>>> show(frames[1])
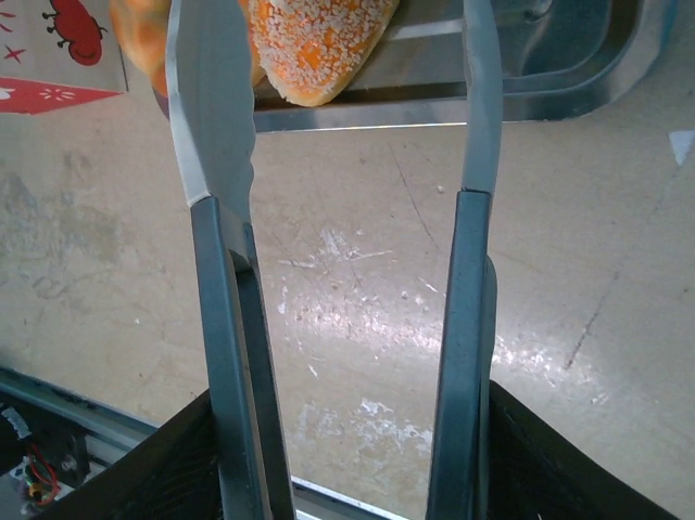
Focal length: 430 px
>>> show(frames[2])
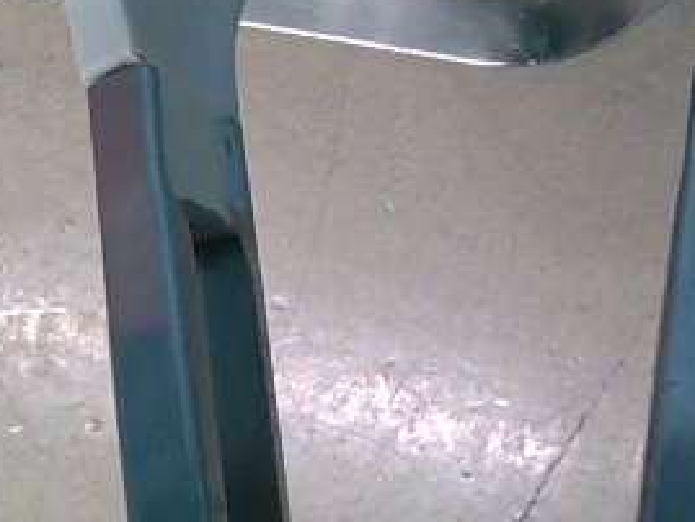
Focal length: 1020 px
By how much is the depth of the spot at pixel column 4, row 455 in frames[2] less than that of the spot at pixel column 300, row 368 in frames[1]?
0.049 m
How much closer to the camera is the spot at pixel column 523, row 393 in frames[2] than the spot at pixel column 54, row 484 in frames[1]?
0.229 m
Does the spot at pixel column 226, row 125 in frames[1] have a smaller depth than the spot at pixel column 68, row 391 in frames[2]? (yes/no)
yes
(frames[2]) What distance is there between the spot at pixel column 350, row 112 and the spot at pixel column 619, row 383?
approximately 0.072 m
